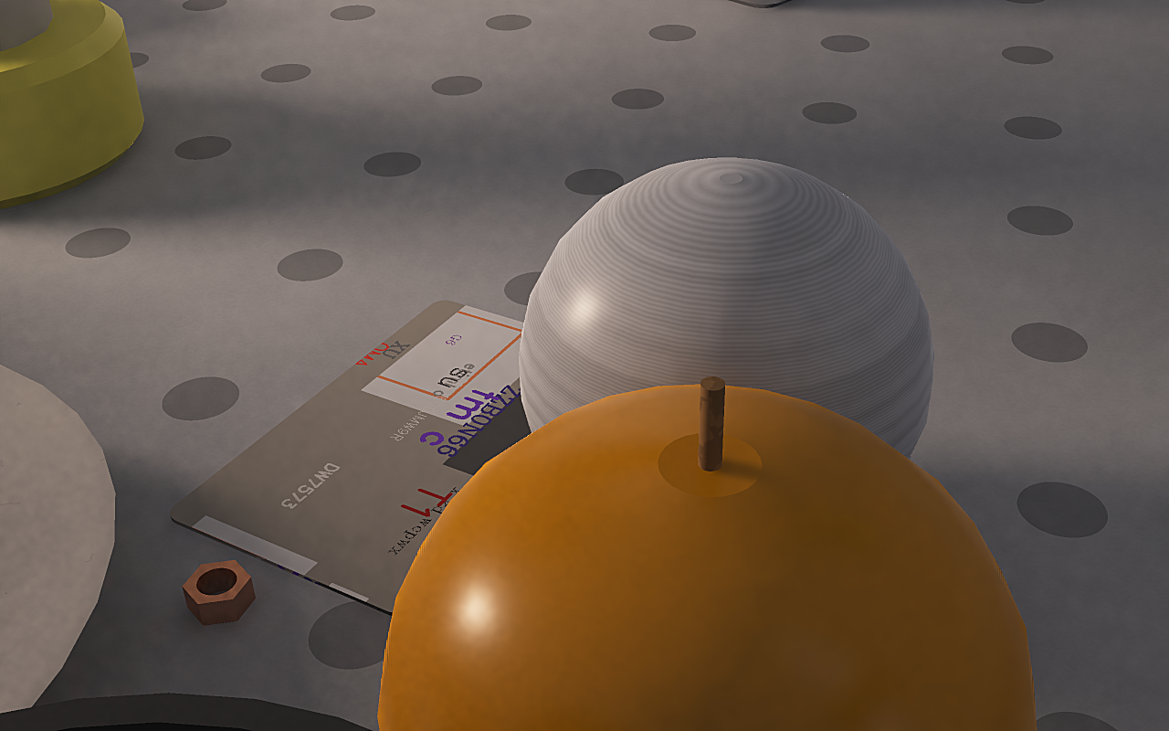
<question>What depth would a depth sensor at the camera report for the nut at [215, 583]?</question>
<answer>Approximately 22.7 centimeters.</answer>
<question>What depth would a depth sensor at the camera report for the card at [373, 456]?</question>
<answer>Approximately 25.7 centimeters.</answer>
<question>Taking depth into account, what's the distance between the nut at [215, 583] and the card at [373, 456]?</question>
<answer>Approximately 4.2 centimeters.</answer>
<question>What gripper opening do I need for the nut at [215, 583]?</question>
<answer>Approximately 1.1 centimeters.</answer>
